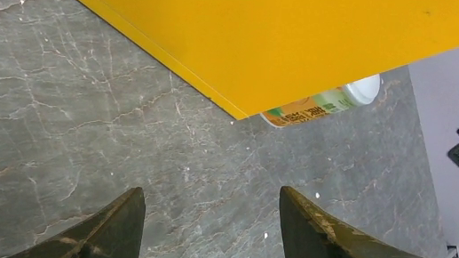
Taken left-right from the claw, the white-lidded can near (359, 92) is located 11.3 centimeters to the right.
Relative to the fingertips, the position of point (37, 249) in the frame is lower.
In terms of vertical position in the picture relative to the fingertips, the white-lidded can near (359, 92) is further up.
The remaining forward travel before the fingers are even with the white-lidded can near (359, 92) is 12.0 centimeters.
